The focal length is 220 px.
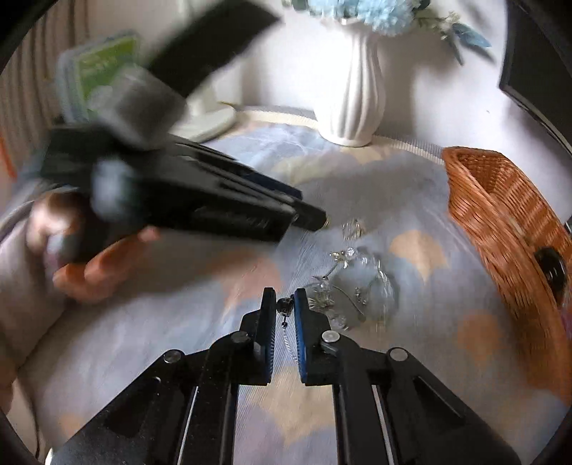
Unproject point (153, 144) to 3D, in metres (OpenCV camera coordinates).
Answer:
(-0.049, -0.034, 0.066)

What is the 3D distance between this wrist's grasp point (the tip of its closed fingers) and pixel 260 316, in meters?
0.041

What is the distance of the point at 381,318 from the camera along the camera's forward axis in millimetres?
129

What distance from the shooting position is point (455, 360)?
102 mm

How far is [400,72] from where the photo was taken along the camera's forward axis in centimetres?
22.5

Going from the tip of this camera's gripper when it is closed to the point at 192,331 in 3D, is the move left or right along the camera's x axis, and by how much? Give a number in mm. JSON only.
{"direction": "left", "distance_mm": 62}

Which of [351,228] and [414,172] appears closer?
[351,228]

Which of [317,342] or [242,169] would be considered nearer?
[317,342]

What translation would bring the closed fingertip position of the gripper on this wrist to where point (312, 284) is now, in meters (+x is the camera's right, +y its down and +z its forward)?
(0.017, -0.005, 0.018)

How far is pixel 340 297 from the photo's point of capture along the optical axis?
141 mm

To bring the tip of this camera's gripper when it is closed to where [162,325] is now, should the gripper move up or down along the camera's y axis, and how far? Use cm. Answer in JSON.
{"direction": "down", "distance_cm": 2.3}

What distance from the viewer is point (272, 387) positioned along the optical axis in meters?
0.104

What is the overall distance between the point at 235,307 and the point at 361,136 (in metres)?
0.245

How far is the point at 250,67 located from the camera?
31.0 cm

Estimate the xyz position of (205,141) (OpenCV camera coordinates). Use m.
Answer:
(-0.116, -0.139, 0.283)

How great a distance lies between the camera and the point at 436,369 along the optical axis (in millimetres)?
101

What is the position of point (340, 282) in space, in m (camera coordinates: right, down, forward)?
(0.038, 0.031, 0.147)

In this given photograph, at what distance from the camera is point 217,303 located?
0.453 feet

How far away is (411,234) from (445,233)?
4.5cm

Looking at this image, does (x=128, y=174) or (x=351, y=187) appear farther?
(x=351, y=187)

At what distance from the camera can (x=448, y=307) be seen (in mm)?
129

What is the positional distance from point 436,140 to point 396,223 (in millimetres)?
228

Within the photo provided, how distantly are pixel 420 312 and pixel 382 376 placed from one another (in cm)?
9.3

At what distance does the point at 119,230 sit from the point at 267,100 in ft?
1.251

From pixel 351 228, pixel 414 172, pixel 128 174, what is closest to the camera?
pixel 128 174

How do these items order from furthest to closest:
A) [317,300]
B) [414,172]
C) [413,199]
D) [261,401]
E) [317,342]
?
[414,172]
[413,199]
[317,300]
[261,401]
[317,342]
